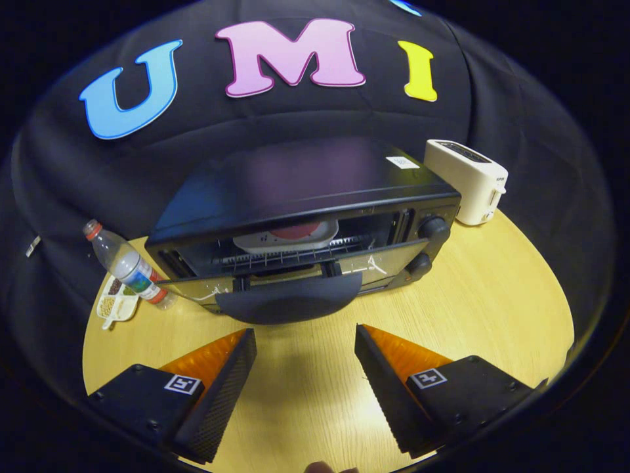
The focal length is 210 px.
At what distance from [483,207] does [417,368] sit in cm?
46.8

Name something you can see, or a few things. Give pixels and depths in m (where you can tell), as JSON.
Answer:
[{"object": "red cap", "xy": [92, 230]}, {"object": "dark curved handle", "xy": [289, 303]}, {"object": "round pale-wood worktop", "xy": [489, 302]}, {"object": "cream-white pop-up toaster", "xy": [467, 180], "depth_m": 0.347}, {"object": "black toaster oven", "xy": [305, 223]}]

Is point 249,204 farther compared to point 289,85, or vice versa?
point 289,85

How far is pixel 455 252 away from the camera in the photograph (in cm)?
34.3

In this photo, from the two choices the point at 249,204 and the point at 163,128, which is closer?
the point at 249,204

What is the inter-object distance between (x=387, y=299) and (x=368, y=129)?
1.795ft

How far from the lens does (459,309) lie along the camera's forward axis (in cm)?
24.5

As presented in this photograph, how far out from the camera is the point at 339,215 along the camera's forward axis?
0.170 m

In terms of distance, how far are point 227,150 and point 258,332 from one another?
1.648 feet

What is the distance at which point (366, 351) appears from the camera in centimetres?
11.3

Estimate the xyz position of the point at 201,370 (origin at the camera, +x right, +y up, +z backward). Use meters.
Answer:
(-0.058, -0.080, -0.075)

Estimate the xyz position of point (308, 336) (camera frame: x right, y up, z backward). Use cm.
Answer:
(-0.8, -14.8, -24.6)

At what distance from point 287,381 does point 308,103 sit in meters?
0.656

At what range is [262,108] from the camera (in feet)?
1.412

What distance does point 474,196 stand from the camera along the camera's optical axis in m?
0.353

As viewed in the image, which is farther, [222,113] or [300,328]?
[222,113]

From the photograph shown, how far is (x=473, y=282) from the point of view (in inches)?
11.00

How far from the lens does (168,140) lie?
1.320 feet
